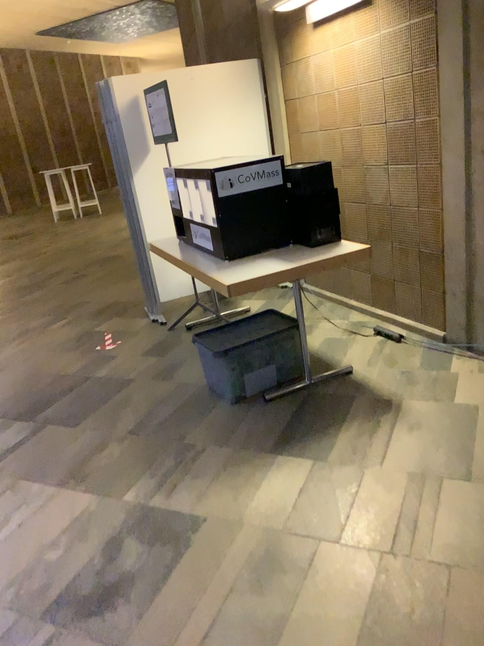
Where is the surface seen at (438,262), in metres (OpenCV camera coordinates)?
(1.17, -0.32, 3.16)

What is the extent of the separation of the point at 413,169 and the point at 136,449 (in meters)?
2.23

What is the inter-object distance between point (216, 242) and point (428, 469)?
1.64 meters

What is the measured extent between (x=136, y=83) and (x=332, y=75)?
155 cm

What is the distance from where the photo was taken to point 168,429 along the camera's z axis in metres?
2.82

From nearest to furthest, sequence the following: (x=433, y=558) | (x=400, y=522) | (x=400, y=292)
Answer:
1. (x=433, y=558)
2. (x=400, y=522)
3. (x=400, y=292)

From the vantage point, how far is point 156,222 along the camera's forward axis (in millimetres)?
4246

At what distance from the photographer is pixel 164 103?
12.8ft

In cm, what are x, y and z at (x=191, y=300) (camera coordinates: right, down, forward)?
(-42, -13, 459)

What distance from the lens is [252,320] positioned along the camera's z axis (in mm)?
3254

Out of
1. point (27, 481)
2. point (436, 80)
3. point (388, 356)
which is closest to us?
point (27, 481)

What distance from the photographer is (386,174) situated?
3404mm

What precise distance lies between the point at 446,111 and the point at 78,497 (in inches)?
104

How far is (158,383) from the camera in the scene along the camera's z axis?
3383 millimetres

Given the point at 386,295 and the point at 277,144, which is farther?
the point at 277,144

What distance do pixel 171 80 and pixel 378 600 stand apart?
12.6 ft

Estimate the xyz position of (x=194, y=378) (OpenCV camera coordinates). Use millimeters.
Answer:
(-296, 396, 3377)

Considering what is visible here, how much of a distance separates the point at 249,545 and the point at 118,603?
1.60 feet

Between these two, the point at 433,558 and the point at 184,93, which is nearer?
the point at 433,558

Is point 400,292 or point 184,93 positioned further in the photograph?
point 184,93

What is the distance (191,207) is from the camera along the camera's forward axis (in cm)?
342

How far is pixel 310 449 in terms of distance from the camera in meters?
2.46

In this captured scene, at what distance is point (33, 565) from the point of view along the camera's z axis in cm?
203
